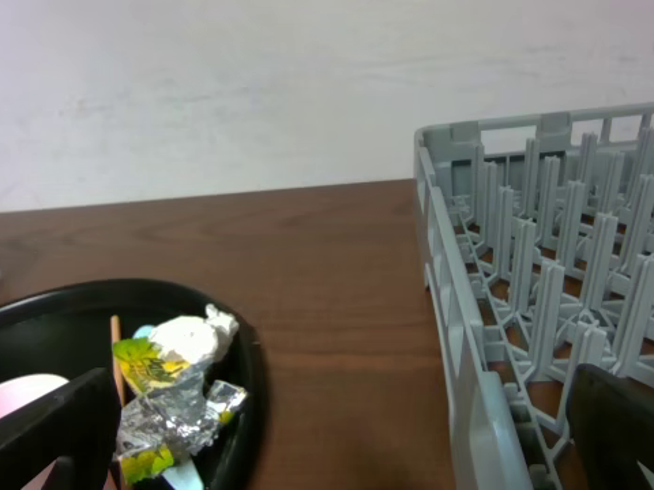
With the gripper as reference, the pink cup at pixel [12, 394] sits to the left.
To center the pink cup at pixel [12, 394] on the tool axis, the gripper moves 17.0 centimetres to the left and 9.3 centimetres down.
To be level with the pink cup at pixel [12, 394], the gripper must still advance 9.9 centimetres.
